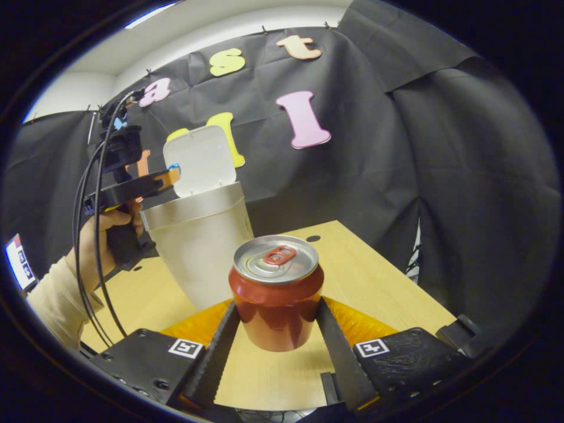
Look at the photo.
Give a pixel on the pop can, and its distance along the optical axis in cm. -> (278, 290), 8.7 cm
How far off is the spot at pixel (206, 312) from whoever took this picture? (in cm) Number only. -> 10.1
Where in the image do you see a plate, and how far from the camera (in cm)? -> No plate in this image.
Estimate the camera's range to the spot at pixel (228, 83). (in cm) Number only. -> 69.0
